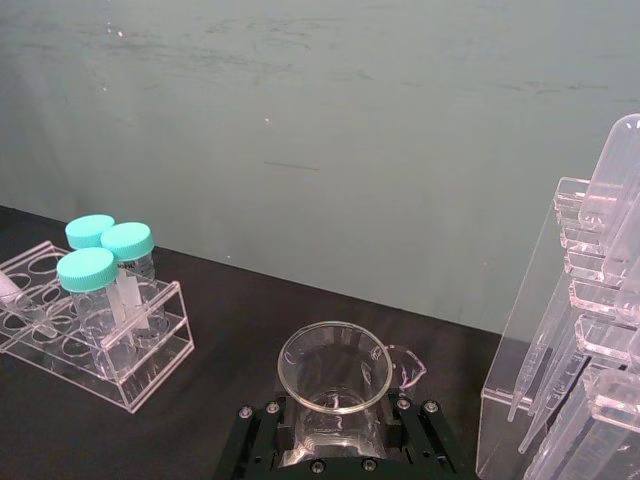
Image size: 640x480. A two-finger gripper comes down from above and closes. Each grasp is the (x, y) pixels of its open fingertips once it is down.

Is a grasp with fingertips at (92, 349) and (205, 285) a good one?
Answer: No

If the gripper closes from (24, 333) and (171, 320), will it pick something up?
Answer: No

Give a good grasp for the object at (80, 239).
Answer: [[55, 291], [171, 254]]

